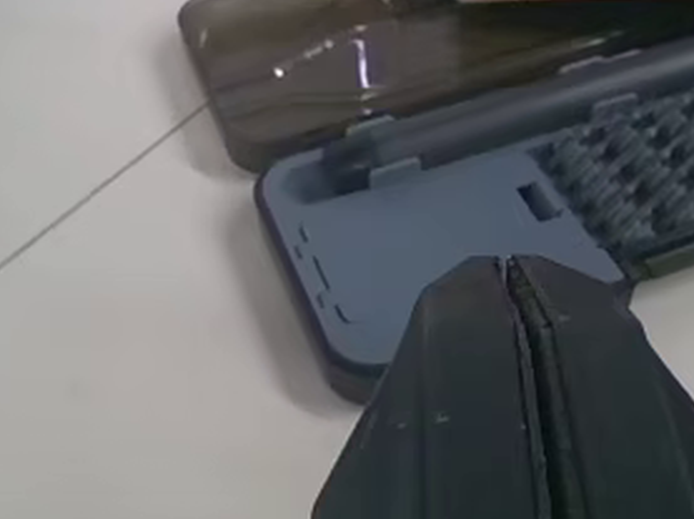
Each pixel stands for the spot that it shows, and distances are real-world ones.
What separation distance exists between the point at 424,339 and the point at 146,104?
10.31 inches

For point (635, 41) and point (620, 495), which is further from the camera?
point (635, 41)

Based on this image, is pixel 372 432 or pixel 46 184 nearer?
pixel 372 432

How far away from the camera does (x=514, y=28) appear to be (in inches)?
12.68

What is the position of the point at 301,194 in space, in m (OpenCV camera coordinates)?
(-0.012, -0.018, 0.275)

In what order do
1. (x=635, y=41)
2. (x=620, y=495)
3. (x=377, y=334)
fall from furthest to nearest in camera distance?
(x=635, y=41)
(x=377, y=334)
(x=620, y=495)

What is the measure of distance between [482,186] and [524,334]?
20.0cm

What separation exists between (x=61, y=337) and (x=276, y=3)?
141 mm

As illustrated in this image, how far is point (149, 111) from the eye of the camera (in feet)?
1.048

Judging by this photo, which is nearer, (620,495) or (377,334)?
(620,495)

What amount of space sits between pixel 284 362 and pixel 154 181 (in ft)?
0.261

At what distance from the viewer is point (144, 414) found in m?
0.245

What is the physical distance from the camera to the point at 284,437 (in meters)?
0.237

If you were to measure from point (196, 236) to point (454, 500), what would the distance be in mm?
225

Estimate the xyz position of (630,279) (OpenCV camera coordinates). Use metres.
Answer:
(0.073, 0.005, 0.252)

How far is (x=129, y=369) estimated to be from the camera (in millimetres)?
254

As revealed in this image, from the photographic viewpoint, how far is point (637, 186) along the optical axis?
0.870ft

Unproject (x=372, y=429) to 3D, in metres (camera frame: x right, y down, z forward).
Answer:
(0.002, 0.013, 0.074)

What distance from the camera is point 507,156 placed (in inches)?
11.03

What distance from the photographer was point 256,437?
0.780 feet

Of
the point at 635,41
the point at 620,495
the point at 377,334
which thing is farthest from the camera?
the point at 635,41

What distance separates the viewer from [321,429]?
23.7 cm
